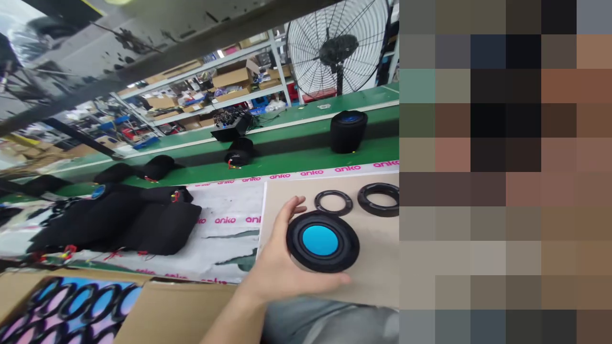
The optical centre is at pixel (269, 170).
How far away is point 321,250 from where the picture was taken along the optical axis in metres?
0.170

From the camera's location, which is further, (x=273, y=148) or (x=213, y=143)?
(x=213, y=143)

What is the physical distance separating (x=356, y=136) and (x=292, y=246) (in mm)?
407

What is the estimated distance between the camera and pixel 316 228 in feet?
0.602

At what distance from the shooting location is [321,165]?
494mm

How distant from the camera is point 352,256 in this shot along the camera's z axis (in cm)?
16.5

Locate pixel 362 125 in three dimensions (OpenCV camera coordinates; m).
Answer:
(0.238, -0.152, 0.381)

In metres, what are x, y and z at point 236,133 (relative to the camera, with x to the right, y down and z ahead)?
(-0.161, -0.237, 0.729)

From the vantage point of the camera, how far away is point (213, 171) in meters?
0.639

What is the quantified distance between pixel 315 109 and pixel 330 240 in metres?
0.837

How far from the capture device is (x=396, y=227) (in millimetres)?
271

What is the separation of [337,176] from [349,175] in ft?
0.100

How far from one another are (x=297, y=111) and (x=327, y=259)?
0.886m

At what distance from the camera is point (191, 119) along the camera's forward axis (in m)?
2.404

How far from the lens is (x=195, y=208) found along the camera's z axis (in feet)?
1.361

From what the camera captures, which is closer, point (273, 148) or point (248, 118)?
point (273, 148)

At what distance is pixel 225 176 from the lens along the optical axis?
615mm

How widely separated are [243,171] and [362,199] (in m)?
0.419

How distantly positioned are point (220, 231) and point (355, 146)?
1.621ft

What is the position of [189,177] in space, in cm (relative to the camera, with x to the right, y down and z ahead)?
(-35.2, 4.4, 65.4)
